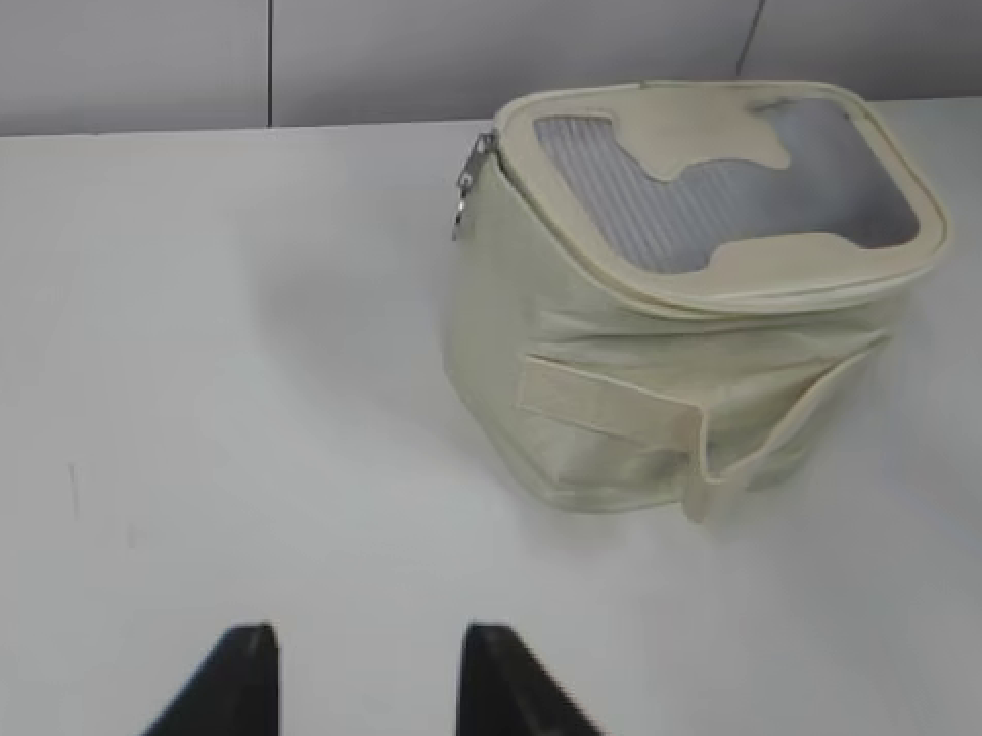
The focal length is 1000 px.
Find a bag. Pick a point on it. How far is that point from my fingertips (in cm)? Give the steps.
Where the fingertips would meet: at (368, 715), depth ≈ 12.0 cm
Bag: at (676, 311), depth ≈ 38.3 cm
Ahead = object depth - fingertip depth = 38.3 - 12.0 = 26.3 cm
Right of the fingertips ≈ 12.3 cm
Down from the fingertips ≈ -7.6 cm
Straight-line distance = √(ahead² + right² + down²) = √(26.3² + 12.3² + (-7.6)²) = 30.0 cm
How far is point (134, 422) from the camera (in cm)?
49.6
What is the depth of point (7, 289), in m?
0.565
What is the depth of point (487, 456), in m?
0.493
